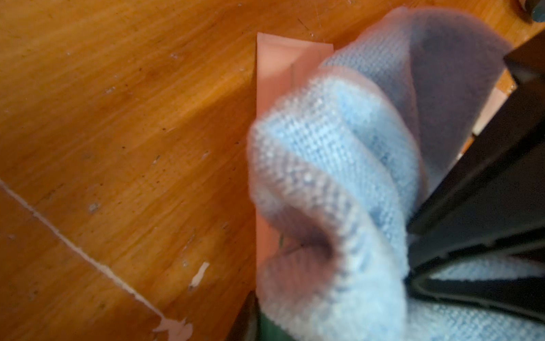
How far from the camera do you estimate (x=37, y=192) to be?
0.104m

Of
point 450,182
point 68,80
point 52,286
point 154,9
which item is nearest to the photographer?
point 450,182

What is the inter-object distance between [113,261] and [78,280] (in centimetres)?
1.2

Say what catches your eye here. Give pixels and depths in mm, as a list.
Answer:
- toothpaste tube [274,81]: 138 mm

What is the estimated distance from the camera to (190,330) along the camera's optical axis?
0.092 m

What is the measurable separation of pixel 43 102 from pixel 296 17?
0.147m

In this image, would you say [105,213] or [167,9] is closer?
[105,213]

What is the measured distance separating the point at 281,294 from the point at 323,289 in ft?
0.057

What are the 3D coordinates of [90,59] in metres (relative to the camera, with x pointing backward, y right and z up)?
(-0.127, -0.093, 0.053)

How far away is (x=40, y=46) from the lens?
12.6 cm

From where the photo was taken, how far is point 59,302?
91mm

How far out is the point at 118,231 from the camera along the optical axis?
10.2cm

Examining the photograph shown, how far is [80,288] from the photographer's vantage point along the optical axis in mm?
94

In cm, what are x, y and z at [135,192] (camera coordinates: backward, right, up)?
(-10.8, -6.0, -0.9)

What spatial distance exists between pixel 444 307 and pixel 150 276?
0.373ft

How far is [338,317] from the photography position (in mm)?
61

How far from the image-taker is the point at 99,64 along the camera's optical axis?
127 mm
